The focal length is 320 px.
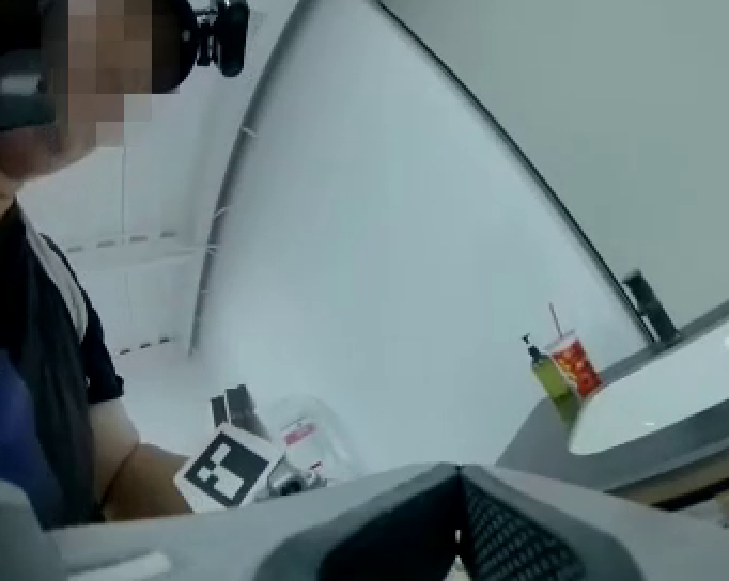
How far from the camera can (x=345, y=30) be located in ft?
3.97

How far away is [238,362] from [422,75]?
95.41 inches

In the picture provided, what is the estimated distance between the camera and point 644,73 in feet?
1.85

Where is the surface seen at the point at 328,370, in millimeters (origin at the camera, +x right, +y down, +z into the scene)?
(-193, 404, 1659)

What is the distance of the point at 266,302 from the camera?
2032mm

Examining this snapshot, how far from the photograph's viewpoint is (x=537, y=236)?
0.77 m

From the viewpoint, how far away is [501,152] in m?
0.82

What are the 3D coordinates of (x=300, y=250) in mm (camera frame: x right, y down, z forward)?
(-317, -193, 1638)

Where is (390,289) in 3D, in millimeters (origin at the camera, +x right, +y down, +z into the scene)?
(95, -4, 1229)

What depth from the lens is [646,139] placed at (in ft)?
1.95

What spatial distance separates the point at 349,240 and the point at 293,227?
16.81 inches

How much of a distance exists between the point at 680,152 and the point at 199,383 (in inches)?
176.07

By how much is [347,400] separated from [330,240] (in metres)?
0.78

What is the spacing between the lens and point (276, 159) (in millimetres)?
1691

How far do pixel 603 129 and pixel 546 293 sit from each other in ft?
1.65

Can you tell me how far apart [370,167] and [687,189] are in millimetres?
1038

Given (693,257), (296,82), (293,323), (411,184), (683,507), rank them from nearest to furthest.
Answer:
(683,507) → (693,257) → (411,184) → (296,82) → (293,323)

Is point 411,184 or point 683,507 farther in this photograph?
point 411,184

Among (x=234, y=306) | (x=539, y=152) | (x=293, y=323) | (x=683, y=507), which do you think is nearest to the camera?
(x=683, y=507)

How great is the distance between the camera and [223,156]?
1.90 m

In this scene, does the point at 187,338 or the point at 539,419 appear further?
the point at 187,338

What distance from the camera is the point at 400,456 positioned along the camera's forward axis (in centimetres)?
138.5

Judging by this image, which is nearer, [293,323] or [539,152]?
[539,152]
